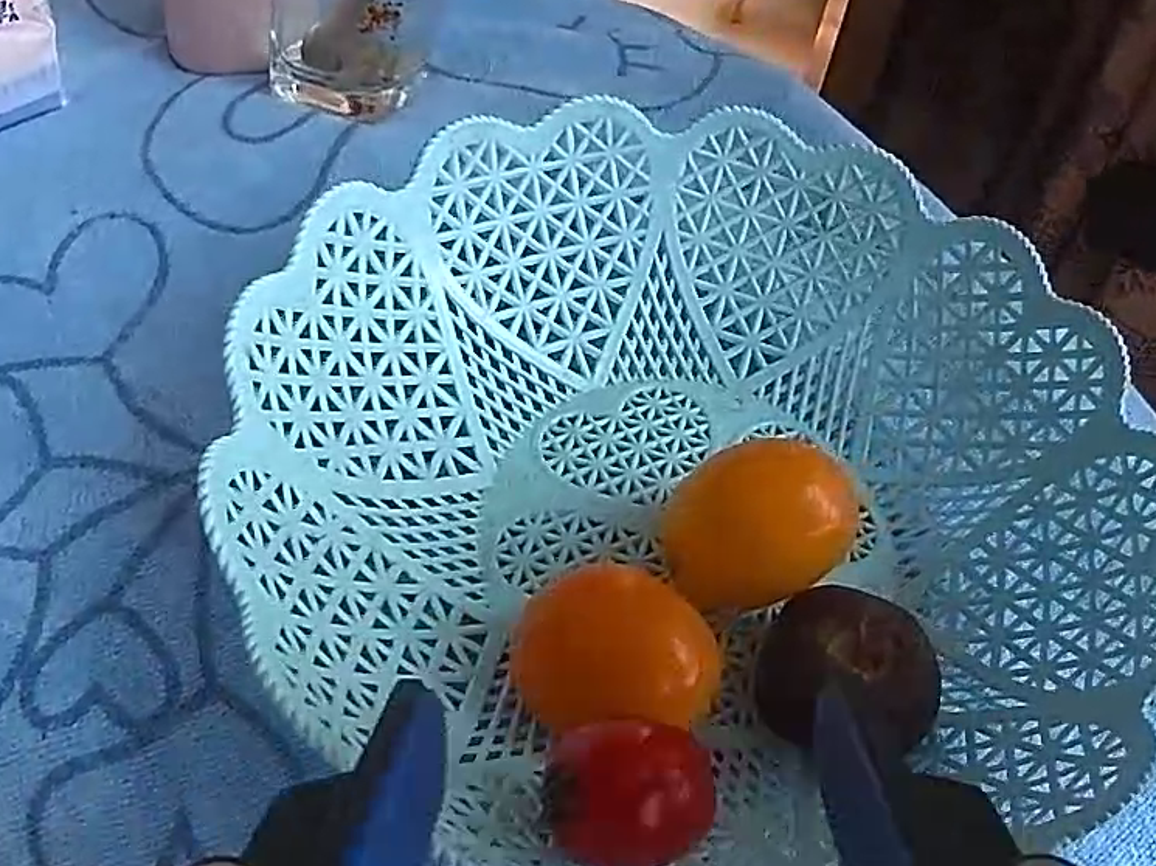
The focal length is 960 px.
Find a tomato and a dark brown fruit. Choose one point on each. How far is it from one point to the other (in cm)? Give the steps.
Tomato: at (626, 787), depth ≈ 14.5 cm
Dark brown fruit: at (834, 633), depth ≈ 19.4 cm
Offset across the image ≈ 4.6 cm
Depth offset = 19.4 − 14.5 = 4.9 cm
Total distance = √(offset across the image² + depth offset²) = √(4.6² + 4.9²) = 6.7 cm
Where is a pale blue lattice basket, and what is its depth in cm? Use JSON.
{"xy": [480, 367], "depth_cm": 24.3}
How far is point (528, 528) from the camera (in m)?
0.23
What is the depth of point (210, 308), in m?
0.25
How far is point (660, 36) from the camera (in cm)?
40.1
